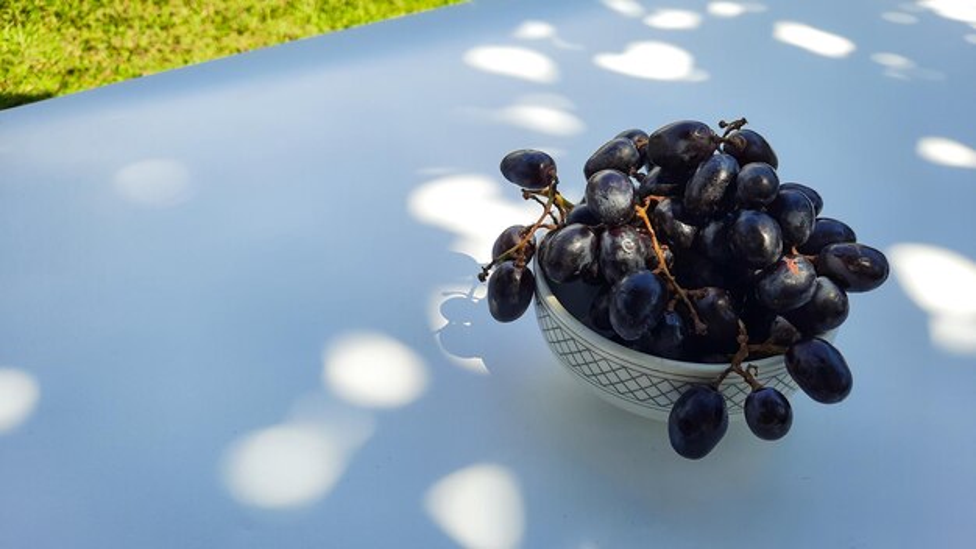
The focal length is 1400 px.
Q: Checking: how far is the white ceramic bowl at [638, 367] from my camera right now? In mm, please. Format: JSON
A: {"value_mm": 470}
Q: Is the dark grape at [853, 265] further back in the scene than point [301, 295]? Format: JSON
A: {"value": false}
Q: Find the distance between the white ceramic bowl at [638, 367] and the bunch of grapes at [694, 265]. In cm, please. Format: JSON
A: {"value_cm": 4.2}
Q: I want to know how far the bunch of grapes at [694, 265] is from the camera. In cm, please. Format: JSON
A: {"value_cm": 48.3}
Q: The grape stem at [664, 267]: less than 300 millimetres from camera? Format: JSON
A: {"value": false}
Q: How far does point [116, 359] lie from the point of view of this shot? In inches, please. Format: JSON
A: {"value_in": 21.6}
